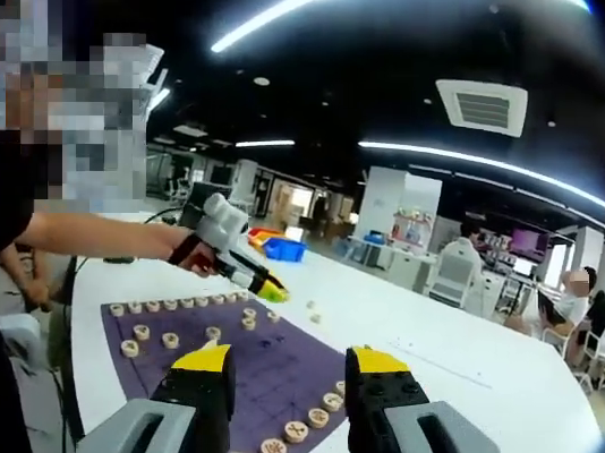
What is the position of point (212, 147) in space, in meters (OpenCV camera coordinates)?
(-2.191, -1.966, 5.364)

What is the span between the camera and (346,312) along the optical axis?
0.63 m

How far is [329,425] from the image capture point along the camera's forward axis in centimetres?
22.3

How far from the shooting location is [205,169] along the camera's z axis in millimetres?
5382

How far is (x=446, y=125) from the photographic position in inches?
101.81

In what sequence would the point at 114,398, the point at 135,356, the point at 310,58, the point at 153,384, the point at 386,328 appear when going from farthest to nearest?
the point at 310,58 → the point at 386,328 → the point at 135,356 → the point at 153,384 → the point at 114,398

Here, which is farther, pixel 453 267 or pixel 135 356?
pixel 453 267

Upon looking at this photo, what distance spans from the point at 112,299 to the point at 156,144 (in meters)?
5.99

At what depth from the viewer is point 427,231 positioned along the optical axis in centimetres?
366.3

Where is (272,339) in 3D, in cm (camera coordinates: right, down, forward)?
(-5.5, 21.1, 41.0)

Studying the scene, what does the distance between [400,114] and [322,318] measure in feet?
10.48

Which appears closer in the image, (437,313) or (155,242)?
(155,242)

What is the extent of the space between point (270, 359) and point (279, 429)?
146 millimetres

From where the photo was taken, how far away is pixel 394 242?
361.9 centimetres

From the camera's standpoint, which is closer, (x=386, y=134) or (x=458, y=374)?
(x=458, y=374)

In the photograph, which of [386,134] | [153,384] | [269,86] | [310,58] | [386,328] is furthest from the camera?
[386,134]

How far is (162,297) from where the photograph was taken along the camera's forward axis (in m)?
0.43

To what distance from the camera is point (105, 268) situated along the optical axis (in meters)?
0.44

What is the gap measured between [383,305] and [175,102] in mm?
5089

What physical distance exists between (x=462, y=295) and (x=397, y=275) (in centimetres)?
102.6

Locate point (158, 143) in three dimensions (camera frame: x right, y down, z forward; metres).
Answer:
(-3.542, -2.123, 4.881)

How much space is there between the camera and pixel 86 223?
26.5 centimetres

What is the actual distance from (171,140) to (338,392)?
20.390 feet
